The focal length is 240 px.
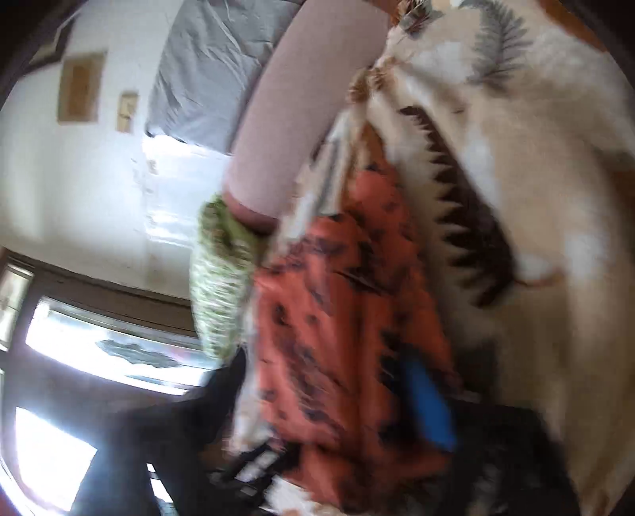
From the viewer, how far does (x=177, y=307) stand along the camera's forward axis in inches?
51.87

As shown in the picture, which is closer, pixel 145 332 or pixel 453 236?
pixel 453 236

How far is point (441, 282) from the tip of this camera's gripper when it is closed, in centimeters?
8.6

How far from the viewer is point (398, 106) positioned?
0.21m

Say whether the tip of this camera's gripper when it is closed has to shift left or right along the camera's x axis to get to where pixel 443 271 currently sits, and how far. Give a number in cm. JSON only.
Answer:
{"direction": "right", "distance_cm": 7.9}

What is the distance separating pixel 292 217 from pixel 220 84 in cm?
45.7

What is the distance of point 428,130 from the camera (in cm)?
17.2

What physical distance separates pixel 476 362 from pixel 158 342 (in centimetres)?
149.8

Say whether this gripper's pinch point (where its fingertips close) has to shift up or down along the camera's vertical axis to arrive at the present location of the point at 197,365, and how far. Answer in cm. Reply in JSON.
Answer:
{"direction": "down", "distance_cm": 46.1}

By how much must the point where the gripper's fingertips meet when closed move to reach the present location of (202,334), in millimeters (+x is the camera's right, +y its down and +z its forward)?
(-454, 176, 703)

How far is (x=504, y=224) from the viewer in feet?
0.34

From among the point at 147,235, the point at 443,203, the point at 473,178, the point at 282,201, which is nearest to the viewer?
the point at 473,178

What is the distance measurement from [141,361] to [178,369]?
0.764ft

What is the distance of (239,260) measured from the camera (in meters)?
0.65

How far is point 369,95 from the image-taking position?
0.28 metres

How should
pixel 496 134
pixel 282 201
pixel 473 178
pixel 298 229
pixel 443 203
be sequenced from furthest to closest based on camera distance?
pixel 282 201
pixel 298 229
pixel 443 203
pixel 473 178
pixel 496 134

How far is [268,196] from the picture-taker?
2.034ft

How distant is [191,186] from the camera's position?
34.12 inches

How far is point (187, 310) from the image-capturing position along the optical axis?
1339 mm

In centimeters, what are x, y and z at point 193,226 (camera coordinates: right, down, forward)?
(-61.8, -24.8, 103.7)

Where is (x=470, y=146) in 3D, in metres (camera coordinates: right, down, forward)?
(0.097, -0.087, 0.121)

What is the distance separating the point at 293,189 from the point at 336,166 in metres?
0.26

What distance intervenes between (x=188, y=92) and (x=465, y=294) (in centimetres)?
81.4

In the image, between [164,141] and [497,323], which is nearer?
[497,323]

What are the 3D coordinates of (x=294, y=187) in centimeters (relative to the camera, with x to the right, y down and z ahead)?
(-6.7, -22.6, 57.2)

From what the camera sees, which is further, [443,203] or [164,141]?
[164,141]

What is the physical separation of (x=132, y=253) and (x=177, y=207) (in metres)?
0.53
